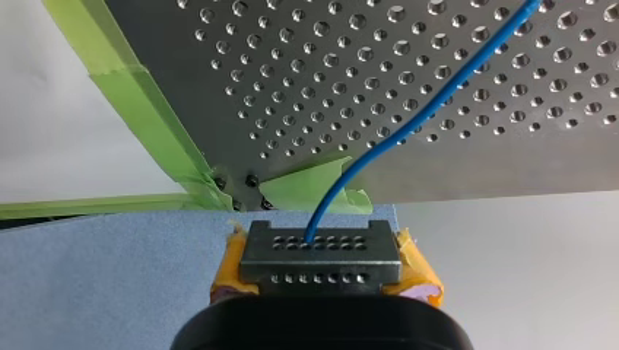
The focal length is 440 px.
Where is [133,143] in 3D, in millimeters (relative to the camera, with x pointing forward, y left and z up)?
(349, 141, 35)

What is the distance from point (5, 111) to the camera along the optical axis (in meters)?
0.34

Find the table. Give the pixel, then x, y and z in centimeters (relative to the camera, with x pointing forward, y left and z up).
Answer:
[513,146], at (28.7, -13.1, 2.7)

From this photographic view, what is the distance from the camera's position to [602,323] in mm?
549

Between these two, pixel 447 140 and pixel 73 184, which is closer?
pixel 447 140

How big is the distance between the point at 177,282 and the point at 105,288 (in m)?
0.09

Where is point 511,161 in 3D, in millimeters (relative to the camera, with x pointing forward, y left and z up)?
(298, -135, 18)

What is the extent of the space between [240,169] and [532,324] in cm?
46.2

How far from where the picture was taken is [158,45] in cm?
26.7

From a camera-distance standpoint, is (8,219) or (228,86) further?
(8,219)

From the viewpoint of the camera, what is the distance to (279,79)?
273 mm

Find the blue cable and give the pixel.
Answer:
(422, 113)

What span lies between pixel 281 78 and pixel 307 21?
0.04m

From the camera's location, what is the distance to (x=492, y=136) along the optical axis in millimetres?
283

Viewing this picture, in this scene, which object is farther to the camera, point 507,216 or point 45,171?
point 507,216

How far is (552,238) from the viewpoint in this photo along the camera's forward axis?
448 mm

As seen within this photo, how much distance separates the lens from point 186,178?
0.37 meters

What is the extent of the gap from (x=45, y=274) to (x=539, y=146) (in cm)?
52.2

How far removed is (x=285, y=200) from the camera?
362mm
